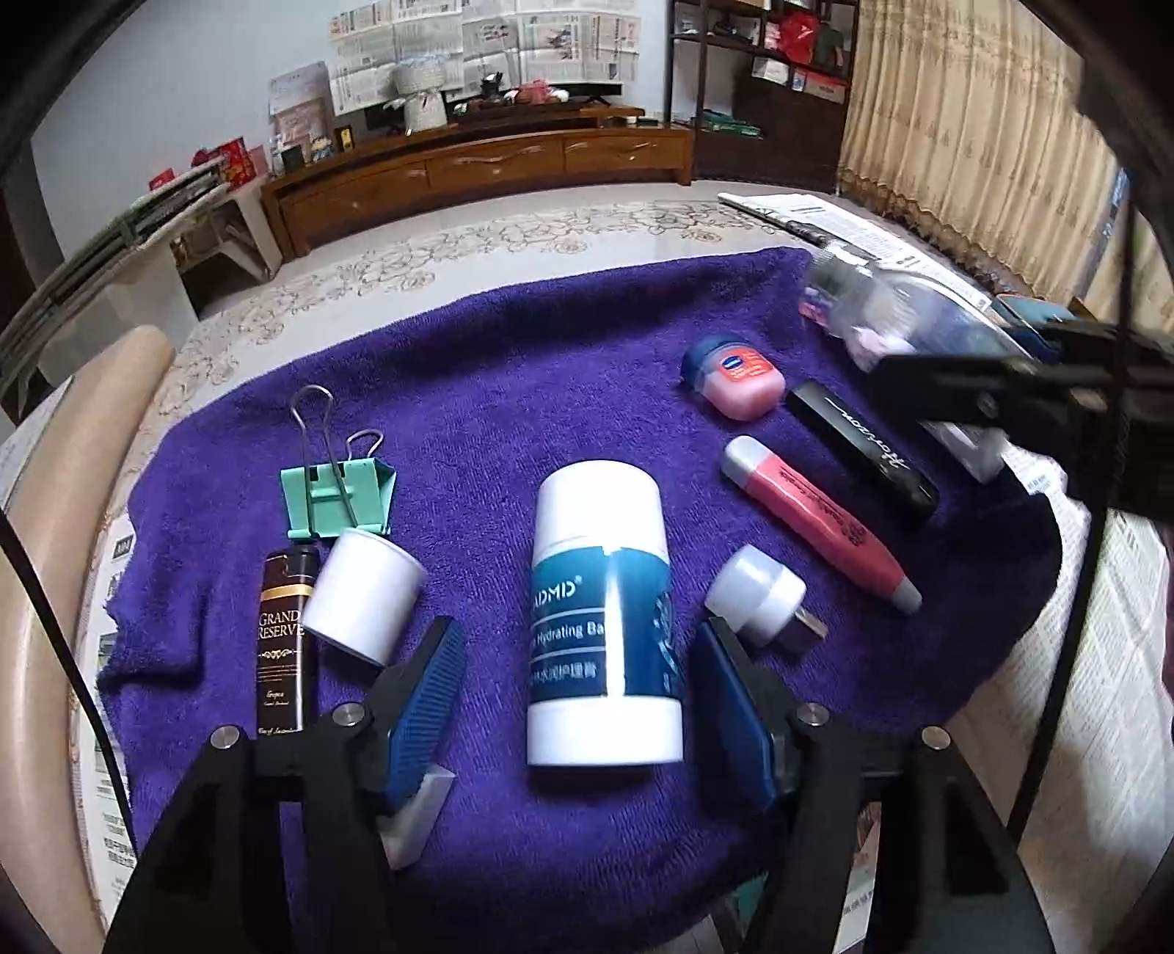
- If my eyes are on the teal label near <596, 607> and I'm where the camera is, should I glance right or left to spot the brown Grand Reserve bottle near <287, 667>?
- left
- If the image is revealed gradually from the bottom up, which of the brown Grand Reserve bottle near <287, 667> or the green binder clip near <320, 508> appears last?
- the green binder clip
- If you reflected this image in a mirror held along its bottom edge, would the reflection show the teal label near <596, 607> to the right or left of the green binder clip near <320, 508>?
- right
- If a curtain were drawn across the photo starting from the left edge, would the brown Grand Reserve bottle near <287, 667> be hidden before the centre is?
- yes
- Assuming they are the same real size, which would fill more of this camera's frame, the teal label near <596, 607> or the green binder clip near <320, 508>?
- the teal label
- If the green binder clip near <320, 508> gets picked up only if it is not closer to the camera than the teal label near <596, 607>, does the green binder clip near <320, 508> get picked up?
- yes
